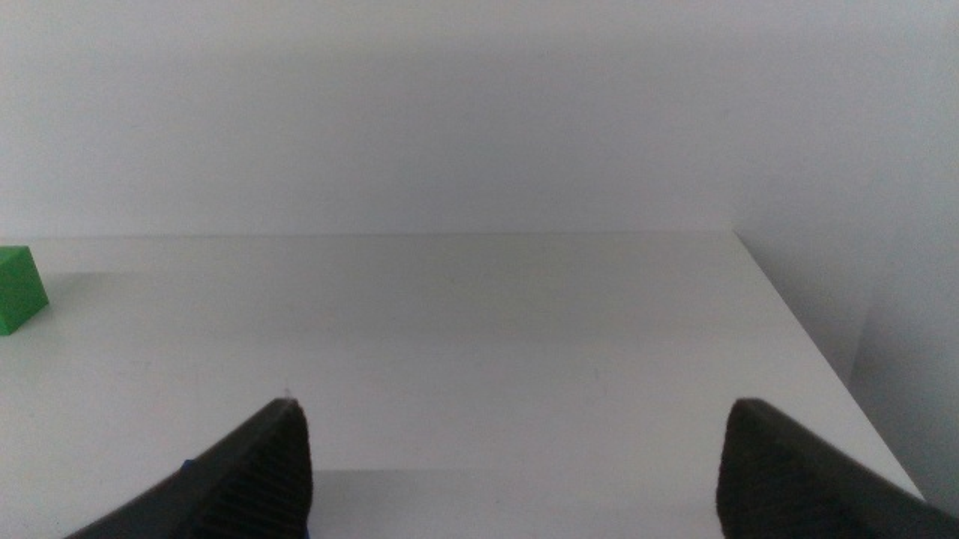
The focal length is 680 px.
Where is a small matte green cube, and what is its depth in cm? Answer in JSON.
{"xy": [24, 300], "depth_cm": 53.3}
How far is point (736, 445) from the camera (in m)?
0.111
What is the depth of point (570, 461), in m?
0.383
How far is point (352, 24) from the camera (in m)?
0.600
